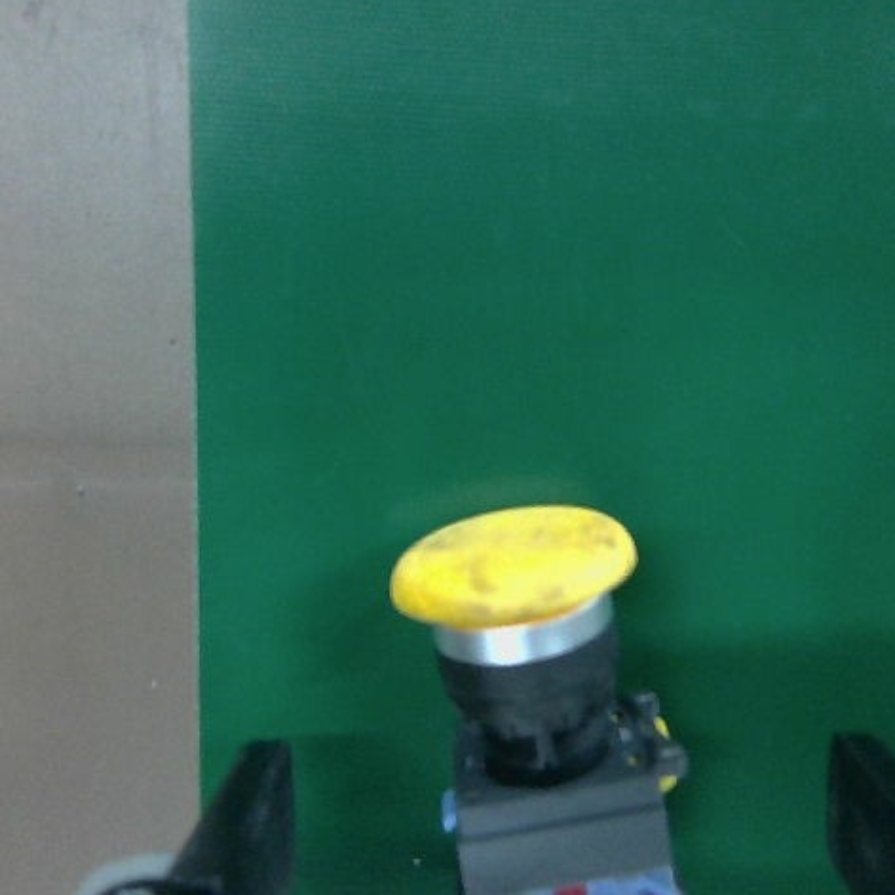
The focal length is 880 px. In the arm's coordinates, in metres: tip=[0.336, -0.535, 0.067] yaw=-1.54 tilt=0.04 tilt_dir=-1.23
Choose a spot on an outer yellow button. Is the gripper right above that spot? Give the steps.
Outer yellow button: at (514, 567)
Spot straight below the gripper: (557, 763)
Offset right in the picture ≈ -0.009 m
Offset up in the picture ≈ 0.041 m
Picture right, in the arm's axes = (cos(yaw), sin(yaw)) = (cos(-1.54), sin(-1.54)) = (0.031, -1.000)
Picture up, in the arm's axes = (-sin(yaw), cos(yaw)) = (1.000, 0.031)
Move = offset right × picture right + offset up × picture up = -0.009 × (0.031, -1.000) + 0.041 × (1.000, 0.031) = (0.041, 0.010) m
New position = tip + move = (0.336, -0.535) + (0.041, 0.010) = (0.377, -0.525) m
Length of the move = √(0.041² + 0.010²) = 0.042 m
Lined up (within 0.02 m)? 0.042 ≥ 0.02, so no
